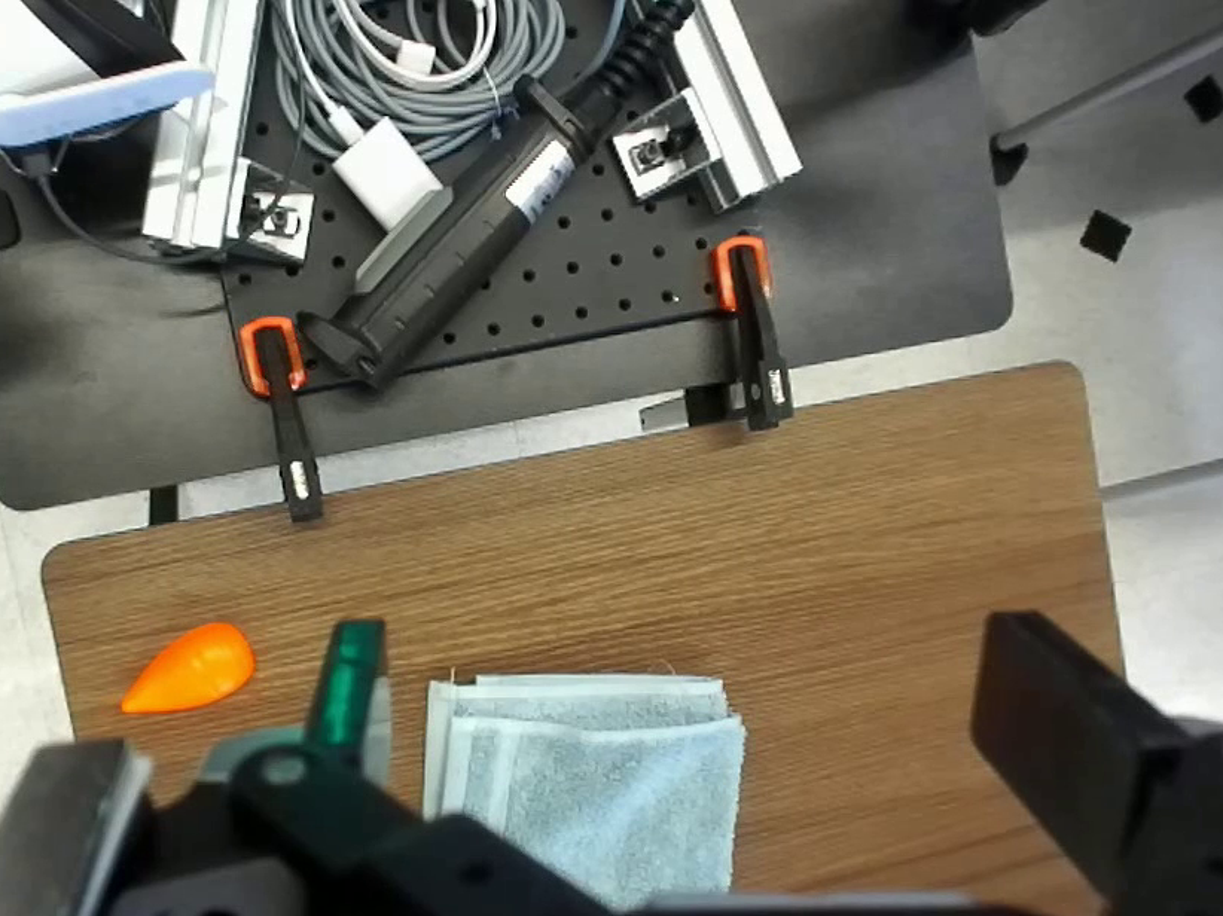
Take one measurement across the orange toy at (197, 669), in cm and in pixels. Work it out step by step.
Real span: about 7.7 cm
Endpoints: (119, 709), (249, 643)
Span in pixels = sqrt((249 - 119)^2 + (709 - 643)^2) = 146 px
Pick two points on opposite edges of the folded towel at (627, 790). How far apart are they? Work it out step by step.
Real span: about 18.7 cm
Endpoints: (423, 790), (738, 790)
Span in pixels = 738 - 423 = 315 px
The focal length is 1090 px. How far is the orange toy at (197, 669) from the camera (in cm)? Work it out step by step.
Distance = focal length * real span / span in pixels = 1090 * 7.7 / 146 = 57.5 cm
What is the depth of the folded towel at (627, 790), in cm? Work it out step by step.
Distance = focal length * real span / span in pixels = 1090 * 18.7 / 315 = 64.7 cm
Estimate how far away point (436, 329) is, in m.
0.599
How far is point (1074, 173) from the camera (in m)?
1.429
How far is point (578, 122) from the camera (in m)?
0.592
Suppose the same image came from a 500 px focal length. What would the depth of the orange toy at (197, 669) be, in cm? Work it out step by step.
Distance = focal length * real span / span in pixels = 500 * 7.7 / 146 = 26.4 cm
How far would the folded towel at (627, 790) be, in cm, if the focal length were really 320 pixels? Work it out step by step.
Distance = focal length * real span / span in pixels = 320 * 18.7 / 315 = 19.0 cm
